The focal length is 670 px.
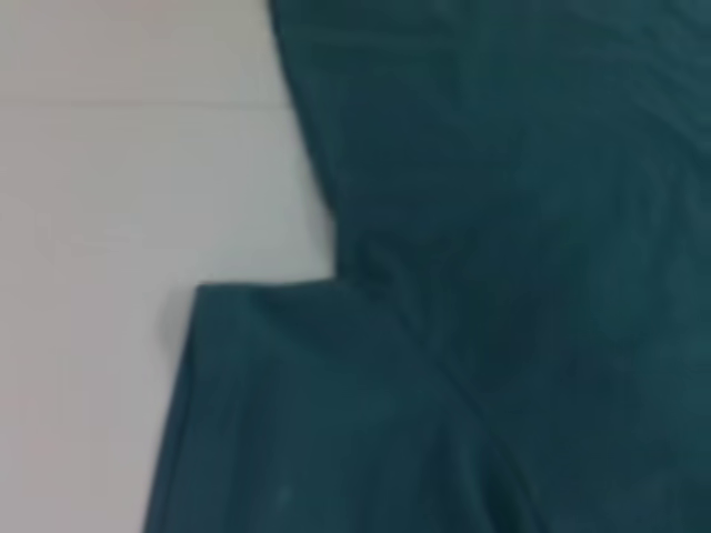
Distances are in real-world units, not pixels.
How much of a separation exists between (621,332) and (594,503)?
0.087 m

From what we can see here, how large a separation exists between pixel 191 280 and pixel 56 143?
0.092m

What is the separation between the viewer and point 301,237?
305mm

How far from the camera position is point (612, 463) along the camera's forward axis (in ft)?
0.891

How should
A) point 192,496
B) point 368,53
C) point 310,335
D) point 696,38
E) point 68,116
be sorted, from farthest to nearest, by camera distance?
point 696,38 → point 368,53 → point 68,116 → point 310,335 → point 192,496

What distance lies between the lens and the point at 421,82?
39.0 cm

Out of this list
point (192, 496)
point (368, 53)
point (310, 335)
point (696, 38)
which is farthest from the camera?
point (696, 38)

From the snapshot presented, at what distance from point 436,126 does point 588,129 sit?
99 mm

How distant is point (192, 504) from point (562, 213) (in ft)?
0.767

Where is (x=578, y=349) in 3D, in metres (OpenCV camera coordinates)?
(0.102, 0.035, 0.301)

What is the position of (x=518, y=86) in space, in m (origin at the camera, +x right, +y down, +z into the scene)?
(0.103, -0.112, 0.412)

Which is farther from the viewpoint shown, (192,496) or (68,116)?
(68,116)

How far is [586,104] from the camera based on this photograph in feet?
1.367

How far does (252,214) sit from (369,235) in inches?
2.12

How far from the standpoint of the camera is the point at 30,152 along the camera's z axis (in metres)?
0.296

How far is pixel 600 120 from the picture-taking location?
411 mm

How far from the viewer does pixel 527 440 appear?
0.268 m

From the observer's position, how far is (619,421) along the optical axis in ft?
0.931

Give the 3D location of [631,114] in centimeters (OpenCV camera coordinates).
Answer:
(17.5, -9.6, 42.2)

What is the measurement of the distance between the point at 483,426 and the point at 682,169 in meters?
0.231

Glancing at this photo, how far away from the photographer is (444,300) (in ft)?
0.984

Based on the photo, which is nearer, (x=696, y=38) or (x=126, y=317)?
(x=126, y=317)

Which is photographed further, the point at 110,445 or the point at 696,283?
the point at 696,283
